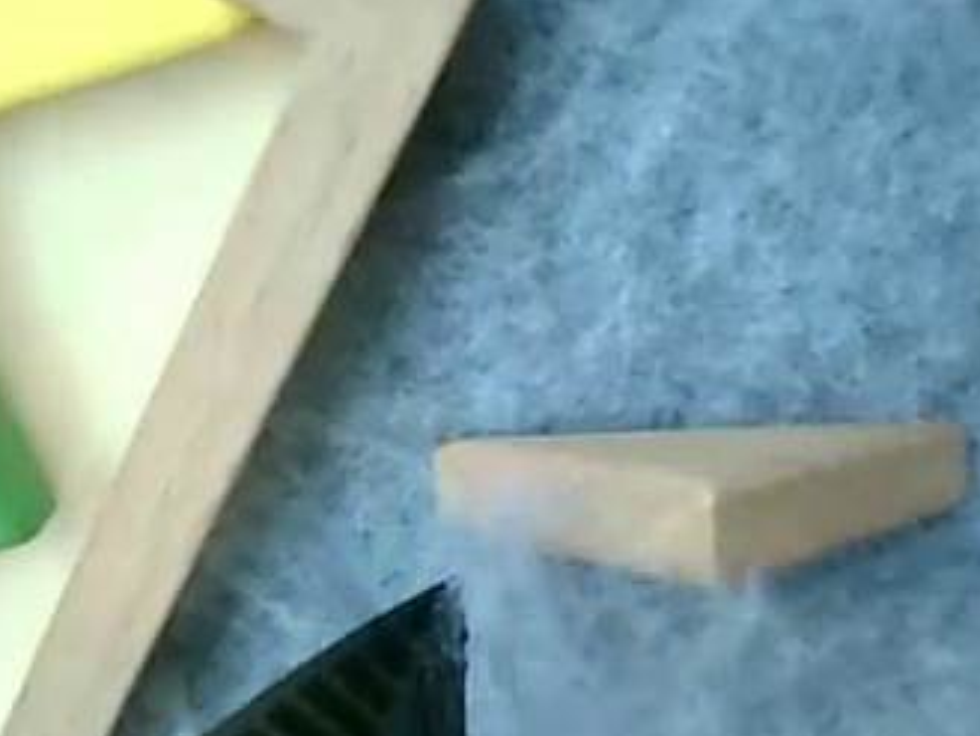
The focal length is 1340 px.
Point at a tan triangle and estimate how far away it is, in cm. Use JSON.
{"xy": [704, 505], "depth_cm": 10.0}
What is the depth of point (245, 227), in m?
0.11
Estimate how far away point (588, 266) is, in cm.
11.6
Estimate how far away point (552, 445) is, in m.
0.12
